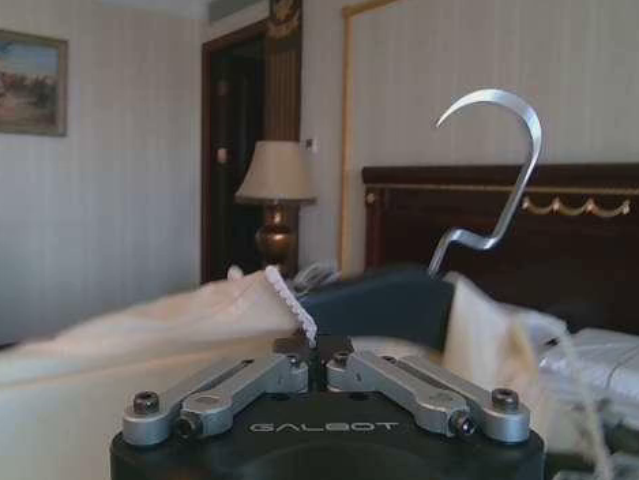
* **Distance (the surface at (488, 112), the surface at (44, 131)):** 264 cm
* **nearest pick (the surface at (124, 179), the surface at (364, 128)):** the surface at (364, 128)
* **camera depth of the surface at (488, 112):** 217 cm
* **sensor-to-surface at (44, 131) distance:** 324 cm
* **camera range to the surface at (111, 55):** 347 cm
